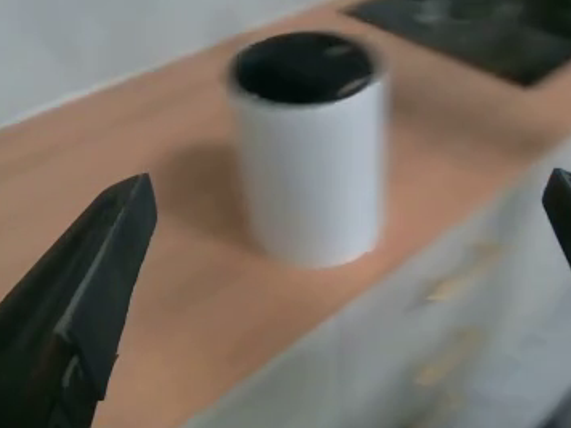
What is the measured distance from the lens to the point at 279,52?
1.644 ft

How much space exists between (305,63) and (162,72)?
1.685 feet

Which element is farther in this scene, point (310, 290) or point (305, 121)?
point (310, 290)

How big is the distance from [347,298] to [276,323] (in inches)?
3.03

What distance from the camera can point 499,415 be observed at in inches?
42.20

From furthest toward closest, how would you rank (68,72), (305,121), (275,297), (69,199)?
1. (68,72)
2. (69,199)
3. (275,297)
4. (305,121)

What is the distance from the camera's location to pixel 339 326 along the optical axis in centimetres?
57.3

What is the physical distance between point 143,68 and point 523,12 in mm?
757

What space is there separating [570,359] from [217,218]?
1018mm

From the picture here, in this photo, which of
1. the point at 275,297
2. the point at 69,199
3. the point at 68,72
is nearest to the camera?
the point at 275,297

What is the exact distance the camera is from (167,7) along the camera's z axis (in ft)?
3.015

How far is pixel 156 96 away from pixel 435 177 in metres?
0.476

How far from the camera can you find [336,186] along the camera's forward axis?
48.7 cm

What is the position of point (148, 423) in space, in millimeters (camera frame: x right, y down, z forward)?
(-117, 181, 450)

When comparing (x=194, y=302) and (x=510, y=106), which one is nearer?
(x=194, y=302)

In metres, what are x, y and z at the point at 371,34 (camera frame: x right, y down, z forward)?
(0.166, -0.345, 0.987)

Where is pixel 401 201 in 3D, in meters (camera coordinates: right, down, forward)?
(0.145, -0.015, 0.634)

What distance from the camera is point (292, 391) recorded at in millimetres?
594

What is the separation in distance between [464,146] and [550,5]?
1.843ft

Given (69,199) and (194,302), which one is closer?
(194,302)

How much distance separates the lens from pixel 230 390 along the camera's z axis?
0.470 m

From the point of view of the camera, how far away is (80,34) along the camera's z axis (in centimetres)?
85.0

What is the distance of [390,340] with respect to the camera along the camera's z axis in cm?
72.1
